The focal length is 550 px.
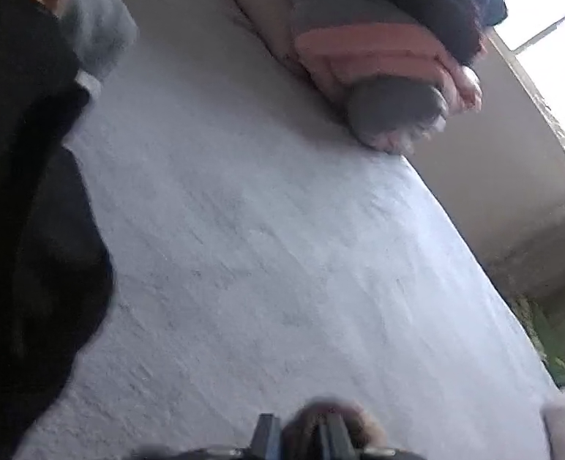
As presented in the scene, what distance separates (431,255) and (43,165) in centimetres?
92.8

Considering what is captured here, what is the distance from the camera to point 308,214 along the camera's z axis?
634 mm

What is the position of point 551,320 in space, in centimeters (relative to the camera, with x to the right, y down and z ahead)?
(125.9, 39.8, 231.7)

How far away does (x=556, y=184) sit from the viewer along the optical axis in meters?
2.231

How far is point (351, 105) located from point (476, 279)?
0.572 meters

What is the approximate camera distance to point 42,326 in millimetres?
201

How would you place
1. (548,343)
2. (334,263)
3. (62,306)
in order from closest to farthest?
(62,306)
(334,263)
(548,343)

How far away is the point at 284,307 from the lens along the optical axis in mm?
465

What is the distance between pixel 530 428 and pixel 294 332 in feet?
2.409

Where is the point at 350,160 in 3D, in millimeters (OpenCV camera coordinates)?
(116, -121, 935)

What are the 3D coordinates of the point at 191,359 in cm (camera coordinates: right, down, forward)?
(-5.7, 8.0, 33.1)

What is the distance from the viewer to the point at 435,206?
1357 millimetres

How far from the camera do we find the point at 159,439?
27.1 cm

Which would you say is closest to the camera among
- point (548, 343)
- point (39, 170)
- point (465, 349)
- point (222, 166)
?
point (39, 170)

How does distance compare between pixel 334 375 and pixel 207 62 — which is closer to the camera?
pixel 334 375

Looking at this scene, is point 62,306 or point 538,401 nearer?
point 62,306

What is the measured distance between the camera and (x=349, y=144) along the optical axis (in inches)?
39.29

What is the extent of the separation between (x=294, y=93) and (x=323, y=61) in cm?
8.3

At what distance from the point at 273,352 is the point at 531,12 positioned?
2.393 m

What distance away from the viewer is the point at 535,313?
2.227 m

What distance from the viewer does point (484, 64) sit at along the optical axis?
7.178 ft

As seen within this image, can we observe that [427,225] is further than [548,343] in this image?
No

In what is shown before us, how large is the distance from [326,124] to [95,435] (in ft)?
2.555
